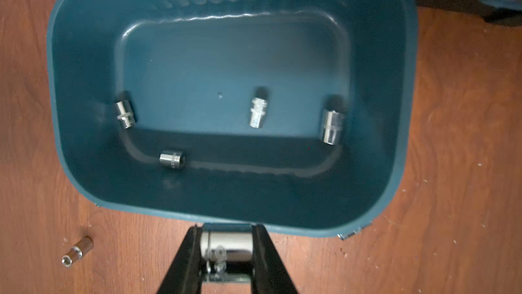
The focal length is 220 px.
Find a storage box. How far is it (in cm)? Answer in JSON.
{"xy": [63, 60], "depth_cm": 17.8}
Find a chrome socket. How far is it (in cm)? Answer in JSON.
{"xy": [226, 249], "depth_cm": 8.0}
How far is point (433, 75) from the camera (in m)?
0.169
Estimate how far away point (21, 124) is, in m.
0.260
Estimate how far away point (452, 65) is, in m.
0.166
